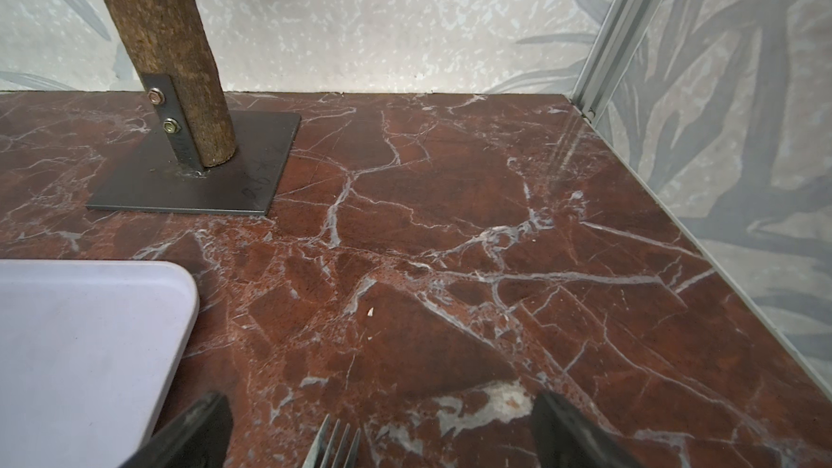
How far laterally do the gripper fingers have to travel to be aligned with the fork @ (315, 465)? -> Left by 0.031 metres.
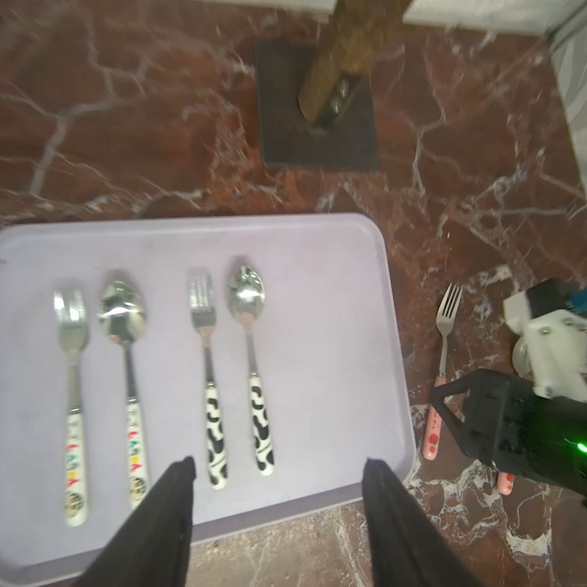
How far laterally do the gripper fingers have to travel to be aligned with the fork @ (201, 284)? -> Left by 0.073 metres.
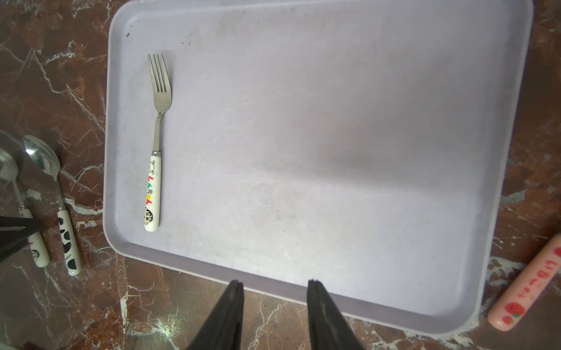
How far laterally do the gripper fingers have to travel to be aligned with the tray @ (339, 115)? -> Right by 0.058 metres.
